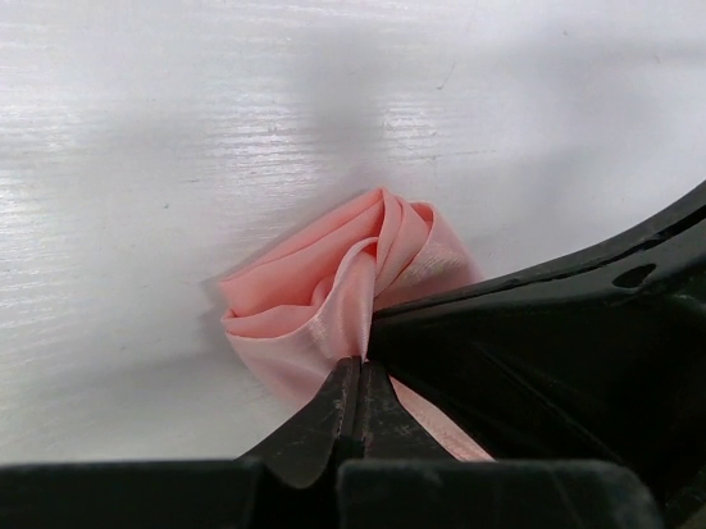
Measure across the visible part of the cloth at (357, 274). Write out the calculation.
Actual size ≈ 7.9 cm
Opposite edges: (241, 358), (439, 216)
Size in the image = √((439 − 241)² + (358 − 216)²) = 244 px
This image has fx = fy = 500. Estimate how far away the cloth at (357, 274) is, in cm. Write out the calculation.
Distance from the camera = focal length × actual size ÷ size in the image = 500 × 7.9 ÷ 244 = 16.2 cm
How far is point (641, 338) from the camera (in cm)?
10.5
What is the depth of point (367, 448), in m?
0.081
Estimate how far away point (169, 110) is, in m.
0.148
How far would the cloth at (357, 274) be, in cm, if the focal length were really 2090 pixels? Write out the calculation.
Distance from the camera = focal length × actual size ÷ size in the image = 2090 × 7.9 ÷ 244 = 67.7 cm
